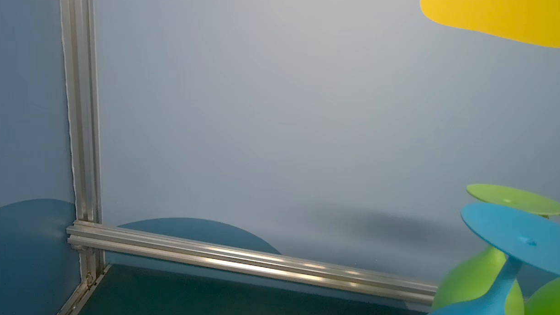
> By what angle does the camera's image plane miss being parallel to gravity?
21°
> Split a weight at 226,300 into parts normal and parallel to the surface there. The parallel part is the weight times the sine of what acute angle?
0°
